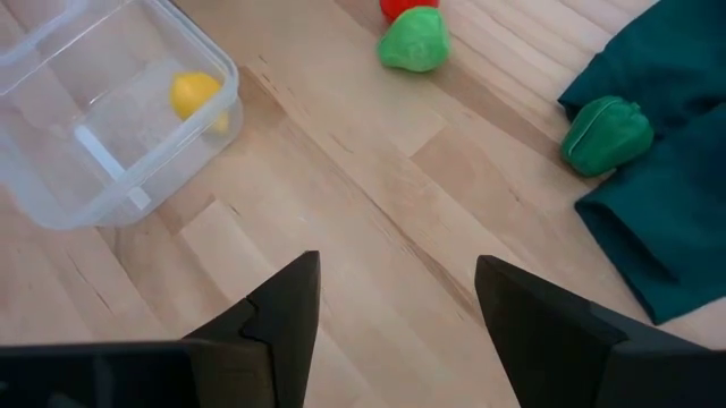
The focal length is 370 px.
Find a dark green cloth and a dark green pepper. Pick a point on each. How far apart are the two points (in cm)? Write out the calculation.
Dark green cloth: at (653, 211), depth ≈ 24.3 cm
Dark green pepper: at (608, 137), depth ≈ 25.4 cm
Difference in the image plane ≈ 5.6 cm
Depth difference = 25.4 − 24.3 = 1.1 cm
Total distance = √(difference in the image plane² + depth difference²) = √(5.6² + 1.1²) = 5.7 cm
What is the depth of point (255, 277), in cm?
28.5
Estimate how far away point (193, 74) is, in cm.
30.0
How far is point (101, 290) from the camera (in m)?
0.293
